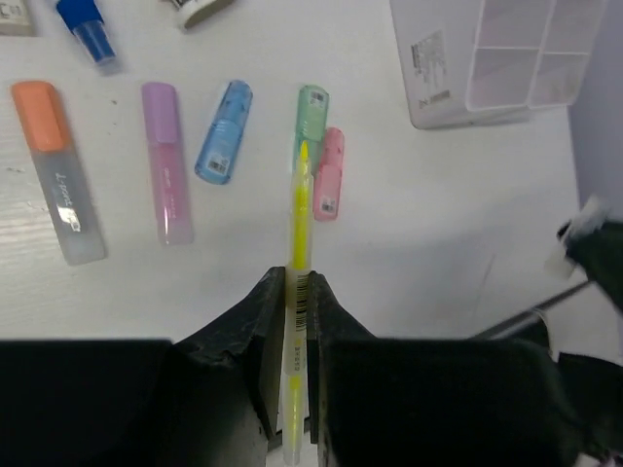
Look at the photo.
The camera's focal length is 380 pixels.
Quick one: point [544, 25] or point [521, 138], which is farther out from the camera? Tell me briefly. Point [521, 138], by depth.
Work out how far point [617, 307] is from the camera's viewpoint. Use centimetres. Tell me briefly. Estimated at 14.4 cm.
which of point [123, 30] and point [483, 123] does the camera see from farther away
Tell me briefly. Point [483, 123] is farther.
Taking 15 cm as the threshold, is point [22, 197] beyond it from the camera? Yes.
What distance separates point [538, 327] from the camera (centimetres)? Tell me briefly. Approximately 49.7 cm.
